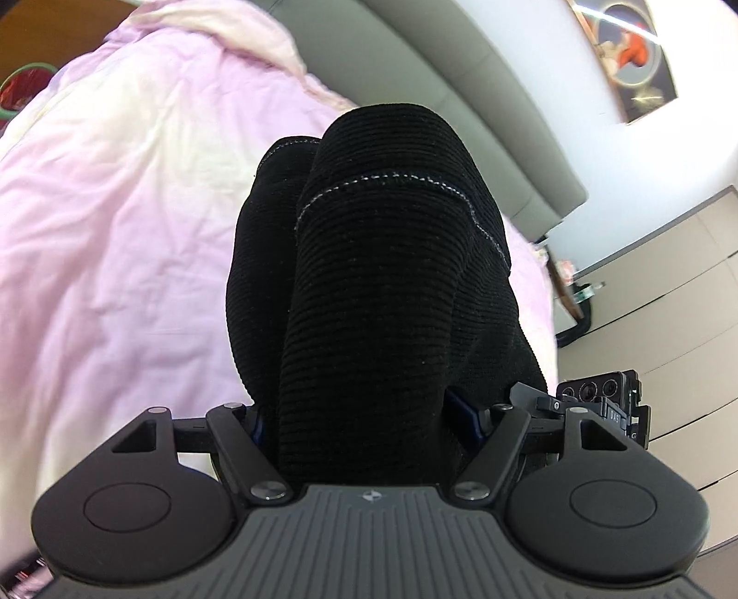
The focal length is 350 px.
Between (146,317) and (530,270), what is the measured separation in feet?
3.990

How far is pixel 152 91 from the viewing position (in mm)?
350

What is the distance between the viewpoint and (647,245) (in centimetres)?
151.3

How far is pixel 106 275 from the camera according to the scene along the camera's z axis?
0.249 meters

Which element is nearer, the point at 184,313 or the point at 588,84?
the point at 184,313

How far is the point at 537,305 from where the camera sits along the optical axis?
1.112 m

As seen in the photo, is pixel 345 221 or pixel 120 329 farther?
pixel 120 329

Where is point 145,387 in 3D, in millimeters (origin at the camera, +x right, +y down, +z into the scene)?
(-191, 73, 241)

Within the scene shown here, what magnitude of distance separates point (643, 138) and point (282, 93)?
1515 millimetres

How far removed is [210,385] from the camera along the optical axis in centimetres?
27.8

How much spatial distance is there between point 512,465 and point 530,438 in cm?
2.1

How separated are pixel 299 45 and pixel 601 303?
6.398 ft

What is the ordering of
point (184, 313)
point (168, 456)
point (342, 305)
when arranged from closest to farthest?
point (168, 456), point (342, 305), point (184, 313)

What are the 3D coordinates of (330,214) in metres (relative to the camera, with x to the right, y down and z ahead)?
(-0.010, -0.023, 0.090)

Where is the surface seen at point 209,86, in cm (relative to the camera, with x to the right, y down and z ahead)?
(-26.9, -36.4, 45.6)

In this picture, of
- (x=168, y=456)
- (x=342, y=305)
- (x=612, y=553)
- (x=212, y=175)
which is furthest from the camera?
(x=212, y=175)

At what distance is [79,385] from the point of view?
0.194 meters

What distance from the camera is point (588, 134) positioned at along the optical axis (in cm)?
115.5

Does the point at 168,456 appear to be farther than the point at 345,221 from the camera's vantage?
No

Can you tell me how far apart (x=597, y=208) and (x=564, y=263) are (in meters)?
0.360

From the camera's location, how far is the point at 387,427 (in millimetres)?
84

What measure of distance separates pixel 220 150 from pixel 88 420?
382mm

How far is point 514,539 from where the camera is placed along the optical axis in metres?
0.045
